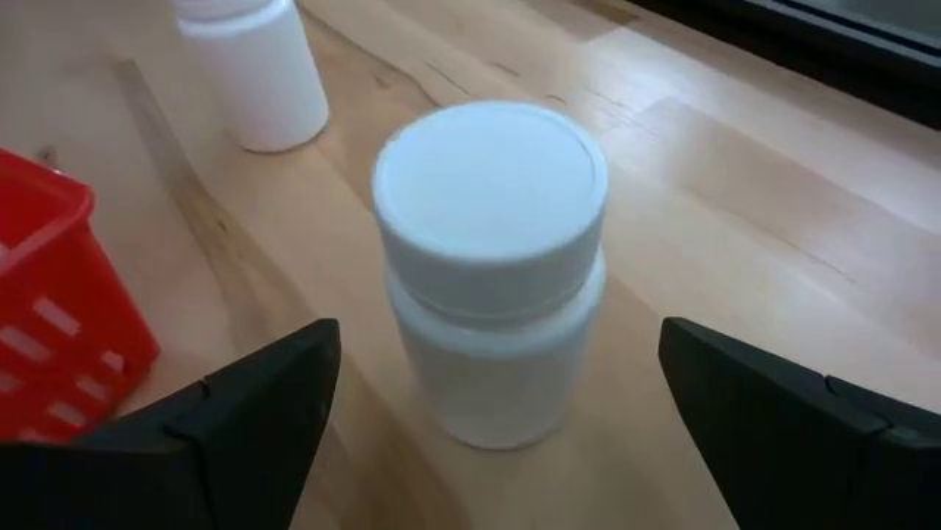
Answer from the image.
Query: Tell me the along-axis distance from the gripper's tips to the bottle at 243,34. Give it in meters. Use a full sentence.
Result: The forward offset of the bottle at 243,34 from the gripper's fingertips along the approach axis is 0.076 m.
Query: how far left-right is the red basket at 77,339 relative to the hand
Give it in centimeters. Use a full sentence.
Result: The horizontal offset in the image from the tool tip to the red basket at 77,339 is 9.7 cm left.
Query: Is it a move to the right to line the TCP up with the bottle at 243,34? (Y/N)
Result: N
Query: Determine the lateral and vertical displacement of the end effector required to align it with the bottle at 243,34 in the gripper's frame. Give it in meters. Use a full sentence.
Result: The alignment correction needed for the bottle at 243,34 in the tool frame is 0.084 m left and 0.071 m up.
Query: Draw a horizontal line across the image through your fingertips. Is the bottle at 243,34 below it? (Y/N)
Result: N.
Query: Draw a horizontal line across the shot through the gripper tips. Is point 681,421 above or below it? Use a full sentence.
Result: Point 681,421 appears below the gripper tips in the shot.
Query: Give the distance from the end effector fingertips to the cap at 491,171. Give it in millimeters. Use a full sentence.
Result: The separation between the fingertips and the cap at 491,171 measures 51 mm.
